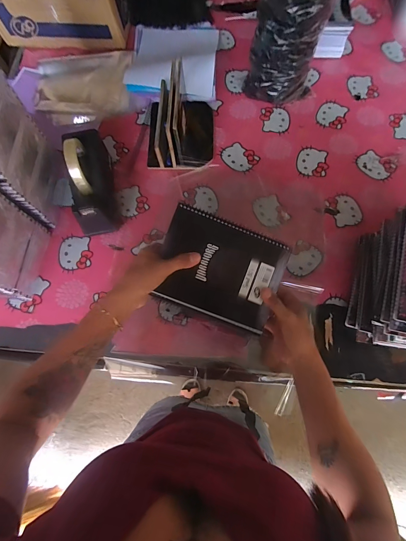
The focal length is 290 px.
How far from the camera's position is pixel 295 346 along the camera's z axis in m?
0.44

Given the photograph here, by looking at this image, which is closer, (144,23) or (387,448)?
(144,23)

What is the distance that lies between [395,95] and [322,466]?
2.931 feet

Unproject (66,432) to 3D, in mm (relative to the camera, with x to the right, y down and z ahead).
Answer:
(-681, 817, 1424)

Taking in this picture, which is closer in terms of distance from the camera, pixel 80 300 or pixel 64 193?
pixel 80 300

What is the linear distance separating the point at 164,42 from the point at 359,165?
65.9 cm

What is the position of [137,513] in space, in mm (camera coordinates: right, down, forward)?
(-49, 185, 209)

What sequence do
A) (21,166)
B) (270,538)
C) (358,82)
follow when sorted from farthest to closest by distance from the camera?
(358,82) → (21,166) → (270,538)

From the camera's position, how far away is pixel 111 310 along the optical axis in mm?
426

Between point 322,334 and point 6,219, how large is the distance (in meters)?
0.64

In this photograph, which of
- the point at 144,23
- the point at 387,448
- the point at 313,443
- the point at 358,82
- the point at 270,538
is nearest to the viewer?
the point at 270,538

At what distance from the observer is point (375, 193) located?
0.67 m

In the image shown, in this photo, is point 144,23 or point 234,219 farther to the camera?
point 144,23

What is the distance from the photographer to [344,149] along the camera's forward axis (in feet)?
2.34

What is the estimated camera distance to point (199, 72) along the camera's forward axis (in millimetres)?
764

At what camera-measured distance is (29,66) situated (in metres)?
0.91

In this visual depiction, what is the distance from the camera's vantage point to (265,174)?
0.70 meters

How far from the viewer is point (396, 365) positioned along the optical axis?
536mm

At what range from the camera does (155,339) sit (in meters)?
0.59

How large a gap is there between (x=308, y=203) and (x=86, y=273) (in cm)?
51.8

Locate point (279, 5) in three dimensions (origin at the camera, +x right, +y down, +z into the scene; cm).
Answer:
(14.5, -49.2, 56.8)

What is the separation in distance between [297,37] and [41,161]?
57.8 centimetres

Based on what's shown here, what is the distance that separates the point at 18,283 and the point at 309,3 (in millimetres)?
755
